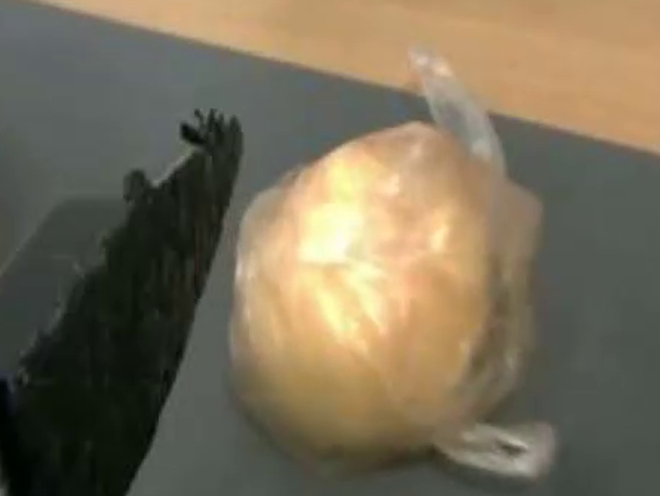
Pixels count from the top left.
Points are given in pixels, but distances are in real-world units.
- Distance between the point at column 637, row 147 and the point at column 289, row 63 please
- 0.187m
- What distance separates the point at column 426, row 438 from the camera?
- 0.201m
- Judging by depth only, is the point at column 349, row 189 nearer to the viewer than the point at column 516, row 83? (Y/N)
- Y
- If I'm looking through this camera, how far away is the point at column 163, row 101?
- 0.387m
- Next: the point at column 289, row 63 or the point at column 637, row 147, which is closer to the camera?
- The point at column 637, row 147
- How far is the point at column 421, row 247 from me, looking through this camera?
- 0.190m
